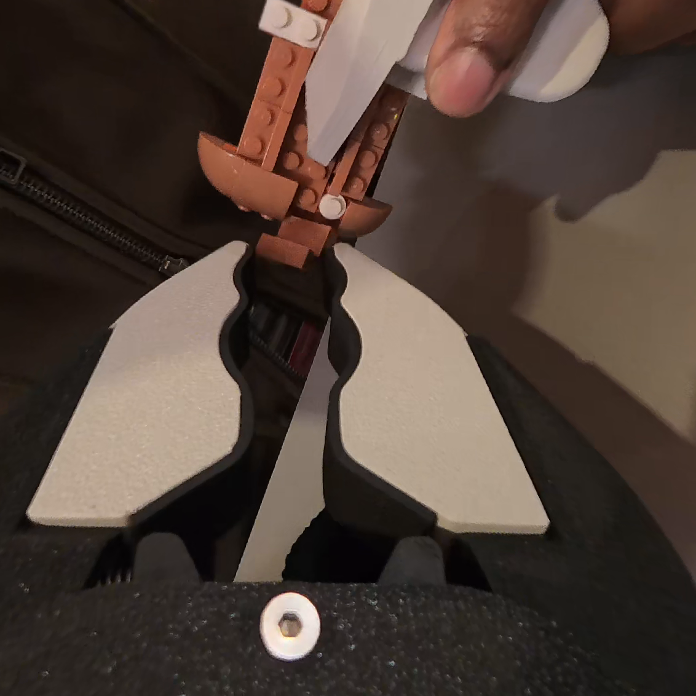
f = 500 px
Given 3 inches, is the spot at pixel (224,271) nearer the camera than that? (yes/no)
no
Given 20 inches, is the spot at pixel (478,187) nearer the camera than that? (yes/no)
yes
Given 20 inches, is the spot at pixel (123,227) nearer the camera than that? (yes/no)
yes
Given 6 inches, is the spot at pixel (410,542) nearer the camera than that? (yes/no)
yes
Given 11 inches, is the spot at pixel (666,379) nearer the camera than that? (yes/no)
yes
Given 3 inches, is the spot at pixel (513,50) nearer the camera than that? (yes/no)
no
